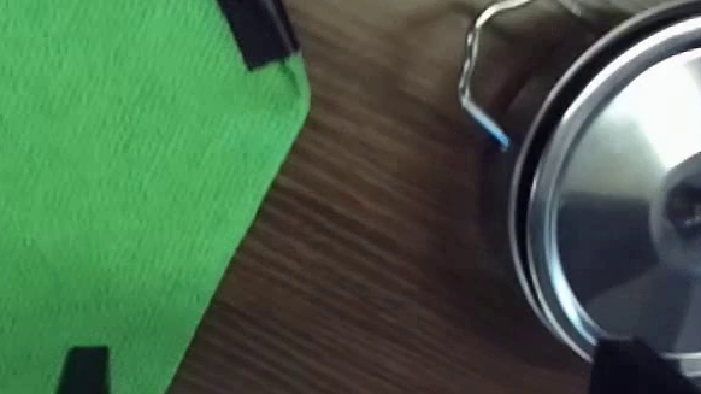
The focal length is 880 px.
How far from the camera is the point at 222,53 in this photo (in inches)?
9.56

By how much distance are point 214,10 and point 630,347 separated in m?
0.140

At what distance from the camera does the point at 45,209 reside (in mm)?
231

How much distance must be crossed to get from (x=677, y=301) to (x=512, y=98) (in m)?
0.070

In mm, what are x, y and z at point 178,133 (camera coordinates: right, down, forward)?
(-47, -18, 242)

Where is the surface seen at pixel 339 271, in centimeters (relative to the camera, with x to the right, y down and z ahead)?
(-0.4, 2.1, 25.5)

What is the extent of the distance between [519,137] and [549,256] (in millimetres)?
31

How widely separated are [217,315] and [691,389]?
0.138 metres

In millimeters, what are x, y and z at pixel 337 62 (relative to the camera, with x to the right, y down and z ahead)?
(-4, -37, 249)

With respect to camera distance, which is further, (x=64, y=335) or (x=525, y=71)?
(x=525, y=71)

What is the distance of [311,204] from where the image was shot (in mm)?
249

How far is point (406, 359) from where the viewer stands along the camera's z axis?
0.266 metres

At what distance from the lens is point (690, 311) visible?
247mm

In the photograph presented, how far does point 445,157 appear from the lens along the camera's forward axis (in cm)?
25.7

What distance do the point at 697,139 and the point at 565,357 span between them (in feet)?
0.256

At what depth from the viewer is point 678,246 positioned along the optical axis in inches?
9.40

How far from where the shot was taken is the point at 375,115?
0.838 feet

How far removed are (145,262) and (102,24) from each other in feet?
0.212

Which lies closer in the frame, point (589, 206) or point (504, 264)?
point (589, 206)

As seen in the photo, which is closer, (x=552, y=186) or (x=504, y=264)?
(x=552, y=186)

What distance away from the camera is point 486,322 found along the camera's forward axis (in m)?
0.270
